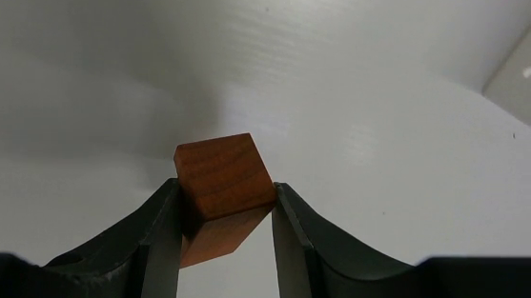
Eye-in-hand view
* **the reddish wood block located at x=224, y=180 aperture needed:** 3.1 cm
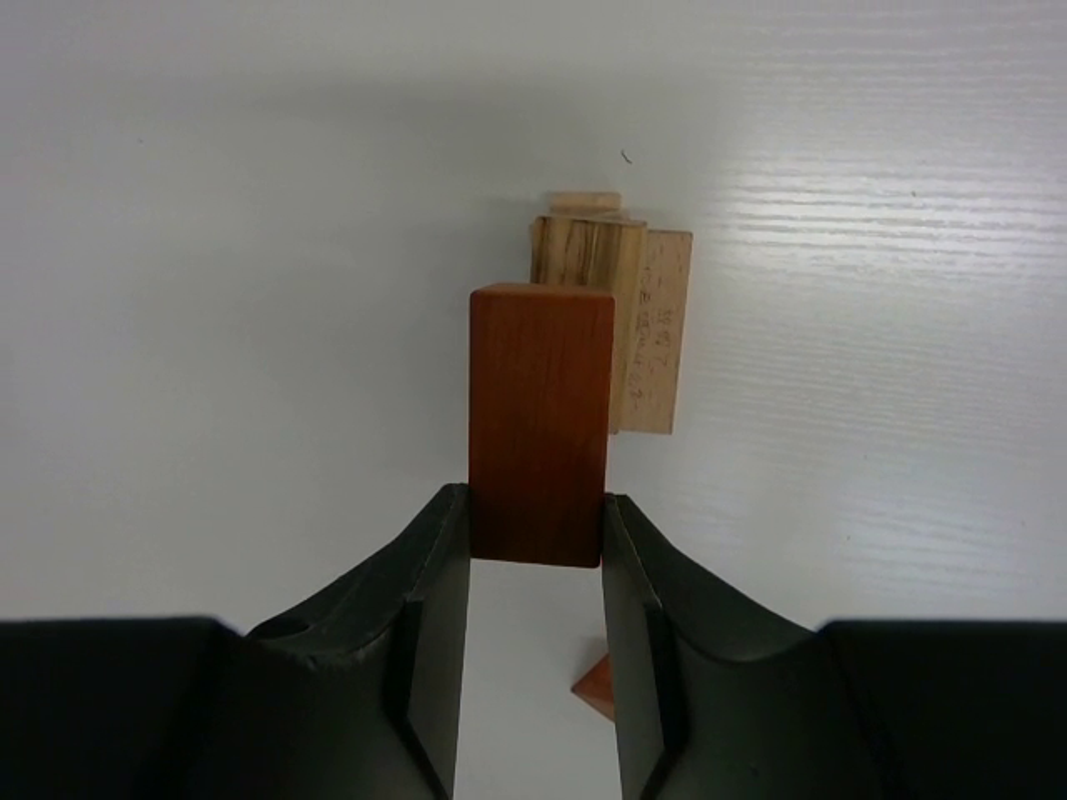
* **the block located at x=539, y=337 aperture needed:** 2.9 cm
